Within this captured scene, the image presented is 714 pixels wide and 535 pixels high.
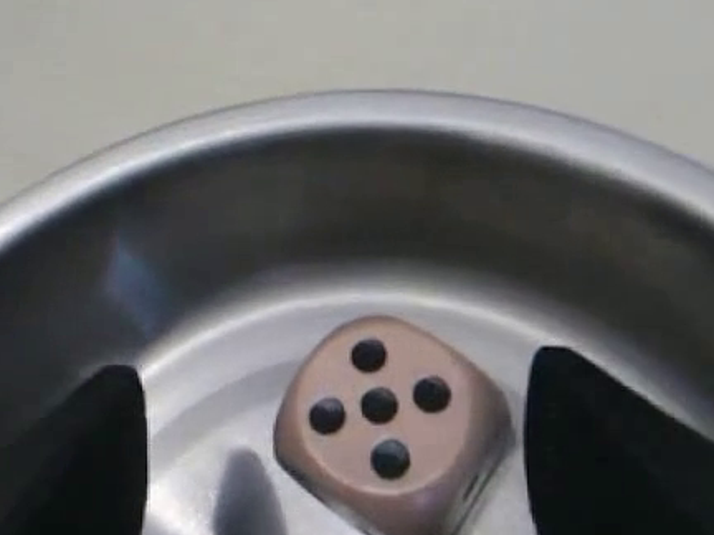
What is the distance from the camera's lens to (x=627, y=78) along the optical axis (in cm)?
18.7

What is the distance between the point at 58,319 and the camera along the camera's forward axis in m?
0.148

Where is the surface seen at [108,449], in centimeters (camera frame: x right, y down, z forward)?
(-3.1, 2.3, 10.1)

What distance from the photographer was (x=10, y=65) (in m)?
0.213

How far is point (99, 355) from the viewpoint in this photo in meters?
0.157

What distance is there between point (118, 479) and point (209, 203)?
0.195 feet

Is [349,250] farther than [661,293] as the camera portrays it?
Yes

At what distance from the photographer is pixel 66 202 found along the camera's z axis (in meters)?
0.138

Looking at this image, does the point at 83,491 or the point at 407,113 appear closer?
the point at 83,491

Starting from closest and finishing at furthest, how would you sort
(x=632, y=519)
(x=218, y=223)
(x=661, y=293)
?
(x=632, y=519) → (x=661, y=293) → (x=218, y=223)

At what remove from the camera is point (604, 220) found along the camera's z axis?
0.133 m

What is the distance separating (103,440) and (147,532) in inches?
2.32

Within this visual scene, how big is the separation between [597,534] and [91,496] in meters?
0.059

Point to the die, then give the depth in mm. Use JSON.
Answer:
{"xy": [390, 433], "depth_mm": 124}

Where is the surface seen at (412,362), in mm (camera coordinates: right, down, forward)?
(9, 15, 129)

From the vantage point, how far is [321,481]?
0.407 ft

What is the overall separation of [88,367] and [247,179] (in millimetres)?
49

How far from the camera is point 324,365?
13.0 centimetres
